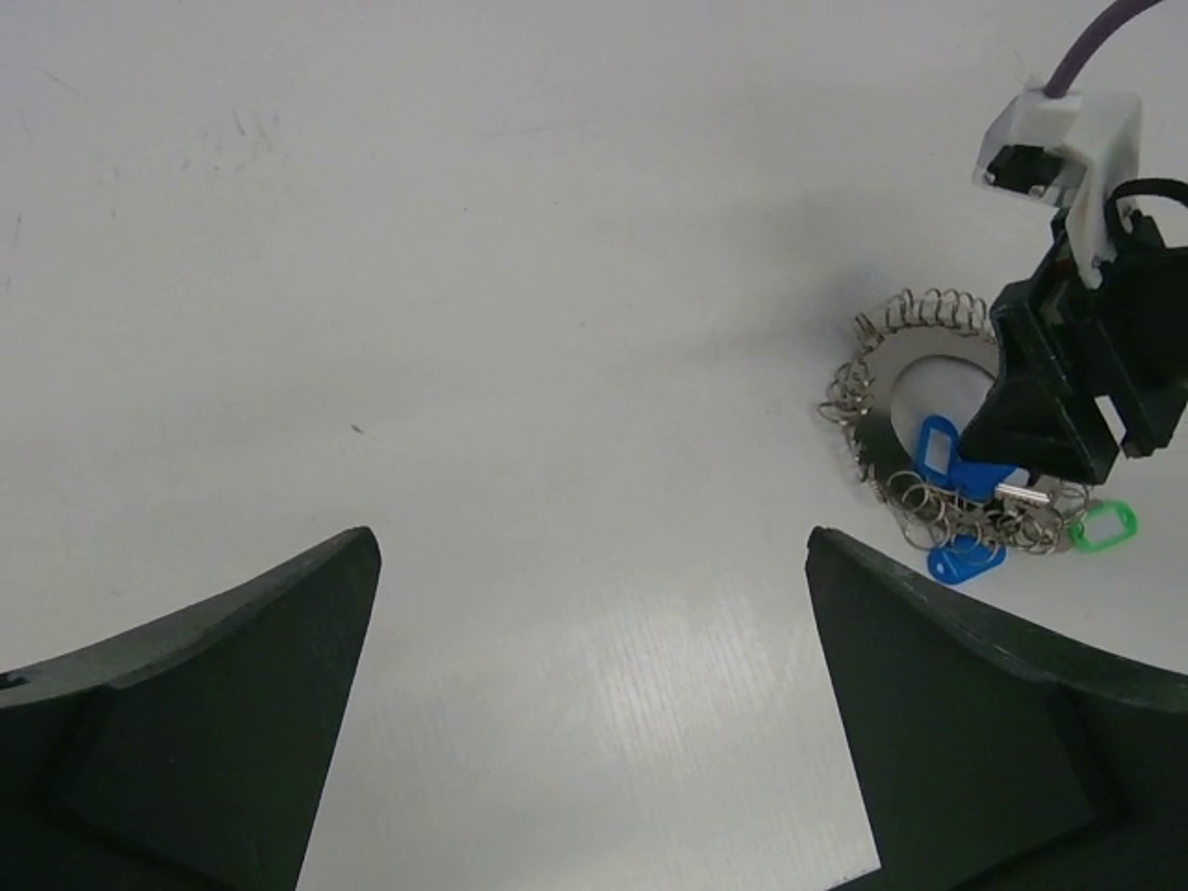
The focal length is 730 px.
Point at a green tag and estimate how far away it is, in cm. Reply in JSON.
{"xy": [1116, 515], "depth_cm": 41.2}
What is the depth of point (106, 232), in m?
0.383
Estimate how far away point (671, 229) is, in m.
0.435
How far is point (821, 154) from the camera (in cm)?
47.2
